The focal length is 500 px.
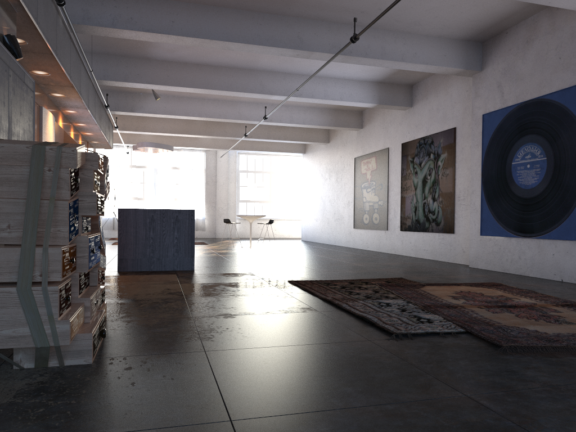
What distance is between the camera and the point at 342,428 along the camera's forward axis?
1.95m

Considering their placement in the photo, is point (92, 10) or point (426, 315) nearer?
point (426, 315)

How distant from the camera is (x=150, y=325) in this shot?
12.4 feet

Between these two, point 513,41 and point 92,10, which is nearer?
point 92,10

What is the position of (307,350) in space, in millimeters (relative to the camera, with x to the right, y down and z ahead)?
(-11, 773, 3110)

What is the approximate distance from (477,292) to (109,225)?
17613 mm

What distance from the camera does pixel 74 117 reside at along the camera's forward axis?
950 cm

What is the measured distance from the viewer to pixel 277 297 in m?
5.24

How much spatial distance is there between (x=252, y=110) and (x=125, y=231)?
676 cm

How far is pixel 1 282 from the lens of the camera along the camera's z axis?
2509mm

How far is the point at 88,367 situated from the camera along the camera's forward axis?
2.71m

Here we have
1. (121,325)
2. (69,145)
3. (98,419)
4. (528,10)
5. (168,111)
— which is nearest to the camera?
(98,419)

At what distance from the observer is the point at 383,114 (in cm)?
1302

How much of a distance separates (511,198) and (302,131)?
989cm

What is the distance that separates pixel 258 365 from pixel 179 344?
715mm

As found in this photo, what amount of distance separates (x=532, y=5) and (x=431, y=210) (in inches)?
179

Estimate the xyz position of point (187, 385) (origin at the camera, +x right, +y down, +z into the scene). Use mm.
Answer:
(-598, 775, 2440)

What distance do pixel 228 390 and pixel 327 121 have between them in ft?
40.4

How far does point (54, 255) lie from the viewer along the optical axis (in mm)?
2577

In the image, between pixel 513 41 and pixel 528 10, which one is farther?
pixel 513 41

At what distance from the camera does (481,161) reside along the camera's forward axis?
8696 mm

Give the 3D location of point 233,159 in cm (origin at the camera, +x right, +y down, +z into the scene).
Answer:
(-332, -294, 2174)

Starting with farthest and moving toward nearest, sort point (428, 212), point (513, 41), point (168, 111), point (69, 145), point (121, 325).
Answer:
1. point (168, 111)
2. point (428, 212)
3. point (513, 41)
4. point (121, 325)
5. point (69, 145)
